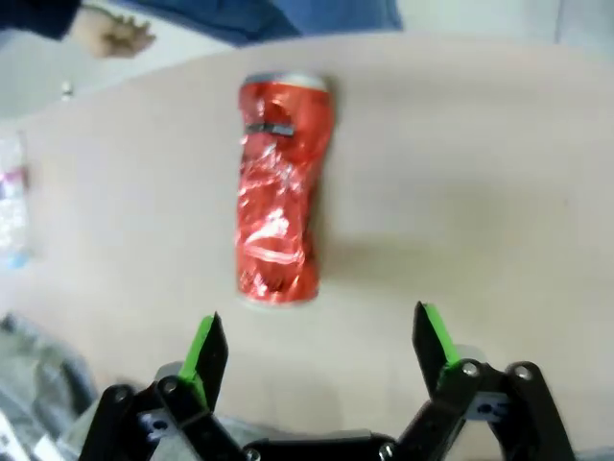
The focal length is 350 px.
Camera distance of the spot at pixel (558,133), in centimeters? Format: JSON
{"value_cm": 16.1}
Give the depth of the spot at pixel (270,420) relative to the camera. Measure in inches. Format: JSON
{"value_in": 11.1}
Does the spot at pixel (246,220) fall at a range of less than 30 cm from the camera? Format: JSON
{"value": true}
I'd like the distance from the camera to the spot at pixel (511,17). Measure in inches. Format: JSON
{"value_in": 27.7}
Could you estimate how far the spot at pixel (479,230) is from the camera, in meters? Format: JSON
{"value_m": 0.191}
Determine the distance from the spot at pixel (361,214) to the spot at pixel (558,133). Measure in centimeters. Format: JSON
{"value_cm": 13.4}
